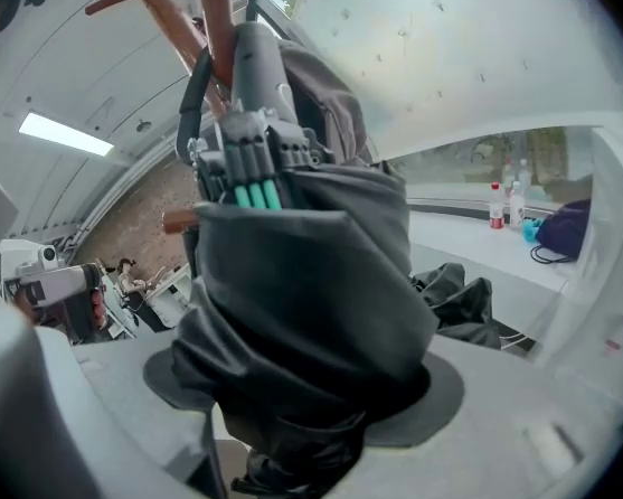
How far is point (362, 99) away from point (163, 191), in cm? 314.7 centimeters
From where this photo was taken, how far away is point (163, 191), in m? 2.173 meters
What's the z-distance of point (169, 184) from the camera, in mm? 2181 millimeters
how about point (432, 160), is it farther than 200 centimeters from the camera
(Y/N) N
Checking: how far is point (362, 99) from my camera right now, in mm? 819 millimeters
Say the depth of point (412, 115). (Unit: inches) 26.1 inches
